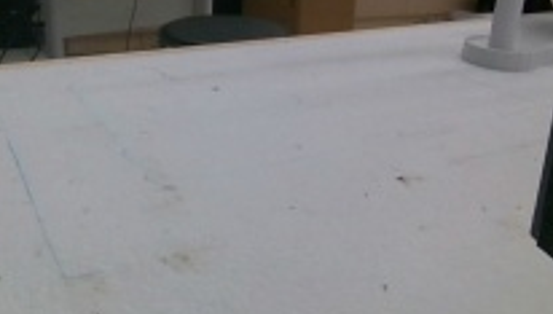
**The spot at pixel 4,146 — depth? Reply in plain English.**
The range from the camera to the spot at pixel 4,146 is 12.4 in.

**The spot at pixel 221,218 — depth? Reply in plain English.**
The range from the camera to the spot at pixel 221,218 is 10.5 in.

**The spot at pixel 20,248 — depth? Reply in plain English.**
The range from the camera to the spot at pixel 20,248 is 9.0 in.

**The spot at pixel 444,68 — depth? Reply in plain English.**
The range from the camera to the spot at pixel 444,68 is 20.9 in.

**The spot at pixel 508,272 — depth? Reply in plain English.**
The range from the camera to the spot at pixel 508,272 is 9.8 in.

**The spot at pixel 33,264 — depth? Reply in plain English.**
The range from the camera to the spot at pixel 33,264 is 8.7 in.

